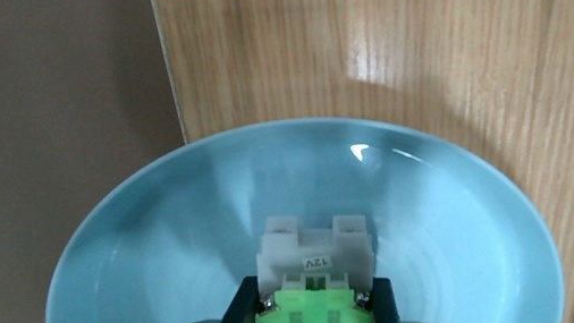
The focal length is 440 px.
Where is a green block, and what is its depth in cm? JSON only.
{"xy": [323, 314], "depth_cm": 13.5}
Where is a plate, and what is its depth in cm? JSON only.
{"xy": [157, 261], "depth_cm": 15.4}
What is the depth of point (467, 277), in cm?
17.4
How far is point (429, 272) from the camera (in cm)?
17.2
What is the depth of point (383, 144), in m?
0.14
